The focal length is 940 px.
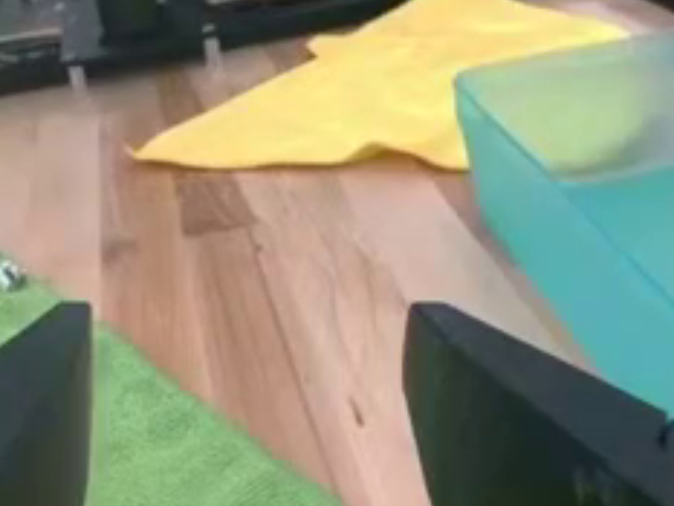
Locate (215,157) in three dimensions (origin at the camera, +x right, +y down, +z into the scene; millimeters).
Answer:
(-72, -56, 549)

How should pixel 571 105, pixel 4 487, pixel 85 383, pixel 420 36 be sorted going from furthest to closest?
pixel 420 36 → pixel 571 105 → pixel 85 383 → pixel 4 487

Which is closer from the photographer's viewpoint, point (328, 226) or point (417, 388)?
point (417, 388)

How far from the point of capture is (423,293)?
0.415 meters

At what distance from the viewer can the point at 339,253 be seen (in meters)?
0.452

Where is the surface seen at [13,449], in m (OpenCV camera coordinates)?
(-0.024, 0.015, 0.067)

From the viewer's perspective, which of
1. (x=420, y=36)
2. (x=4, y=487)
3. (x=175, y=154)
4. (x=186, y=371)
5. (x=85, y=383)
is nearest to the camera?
(x=4, y=487)

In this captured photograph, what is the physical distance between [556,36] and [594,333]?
32.9 cm

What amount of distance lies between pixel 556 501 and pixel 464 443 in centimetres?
1.6

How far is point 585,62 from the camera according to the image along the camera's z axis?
455 millimetres

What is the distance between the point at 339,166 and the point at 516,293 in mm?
152

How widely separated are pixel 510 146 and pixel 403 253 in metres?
0.080

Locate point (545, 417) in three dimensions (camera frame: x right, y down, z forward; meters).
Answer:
(0.016, 0.013, 0.082)

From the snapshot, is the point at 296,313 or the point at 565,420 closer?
the point at 565,420

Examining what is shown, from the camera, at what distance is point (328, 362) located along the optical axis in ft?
1.248

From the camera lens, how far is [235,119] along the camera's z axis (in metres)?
0.589

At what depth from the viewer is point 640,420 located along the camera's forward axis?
82 mm

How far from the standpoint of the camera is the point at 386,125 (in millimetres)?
554

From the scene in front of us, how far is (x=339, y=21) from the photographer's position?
0.749 m

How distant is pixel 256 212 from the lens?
0.495 metres

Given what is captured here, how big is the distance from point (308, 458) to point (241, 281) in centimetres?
12.1

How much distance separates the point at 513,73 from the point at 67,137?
30.7 cm

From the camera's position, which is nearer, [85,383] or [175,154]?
[85,383]
